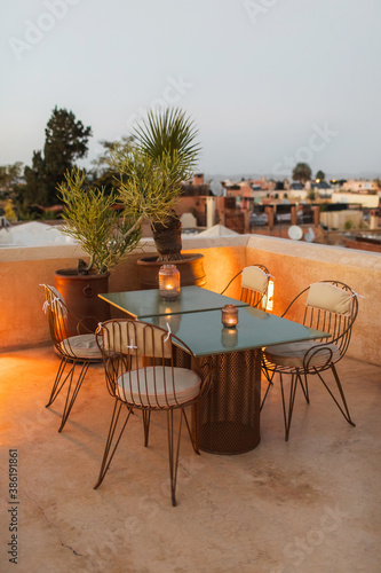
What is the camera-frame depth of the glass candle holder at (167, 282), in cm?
387.4
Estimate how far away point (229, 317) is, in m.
3.137
